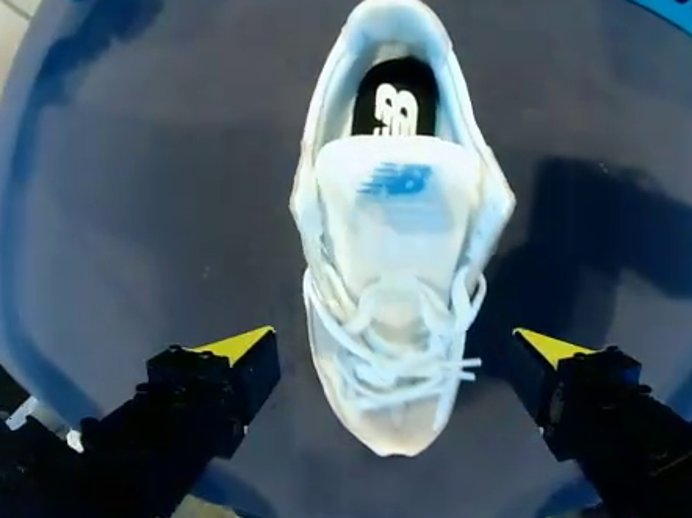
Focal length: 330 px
Question: Teleop here, how wide is the shoe at (396, 237) so I can set the jaws?
Answer: My estimate is 93 mm.

Question: What's the distance to the shoe at (396, 237) from the camera position?
Answer: Somewhere near 142 mm.

Question: Estimate the distance from the camera to the black insole at (393, 104).
Answer: The camera is 204 mm from the black insole at (393, 104).

